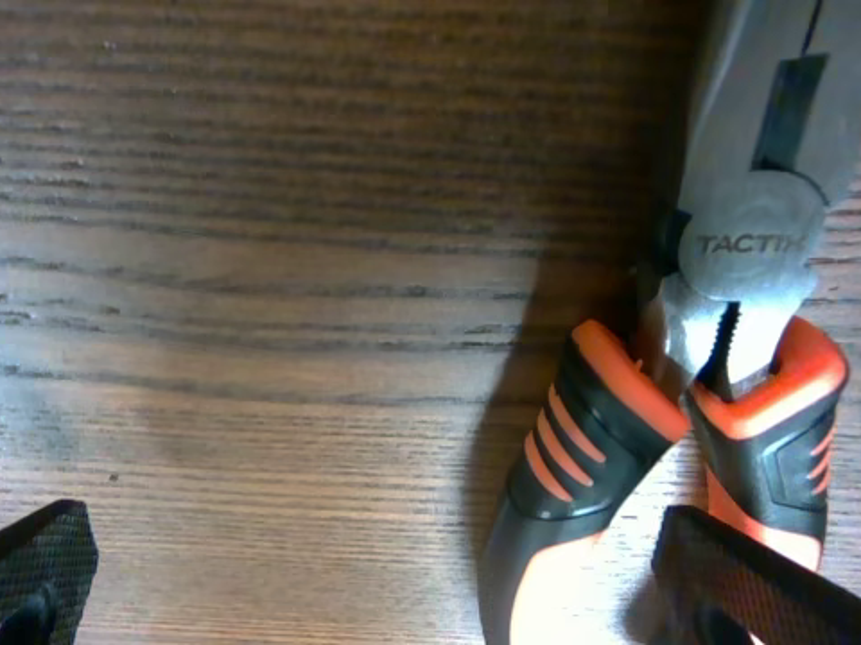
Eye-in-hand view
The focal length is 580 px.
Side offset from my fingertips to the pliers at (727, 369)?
Right 47 millimeters.
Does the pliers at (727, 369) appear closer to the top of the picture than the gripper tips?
Yes.
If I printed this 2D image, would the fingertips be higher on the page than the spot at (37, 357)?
No.
